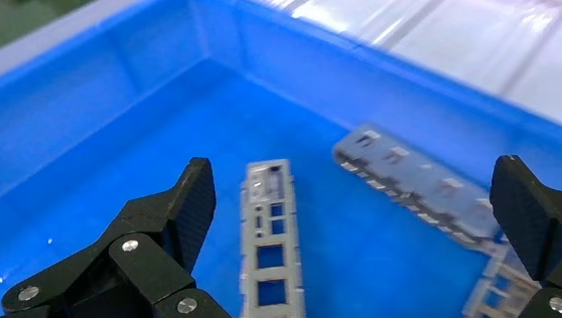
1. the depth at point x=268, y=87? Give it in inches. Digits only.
13.8
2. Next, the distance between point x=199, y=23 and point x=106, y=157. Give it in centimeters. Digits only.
13.0
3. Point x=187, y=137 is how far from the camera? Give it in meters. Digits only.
0.326
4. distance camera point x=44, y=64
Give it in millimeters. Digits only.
296
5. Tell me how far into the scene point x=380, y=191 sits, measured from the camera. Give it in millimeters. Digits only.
277
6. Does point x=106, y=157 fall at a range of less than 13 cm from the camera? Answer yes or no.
No.
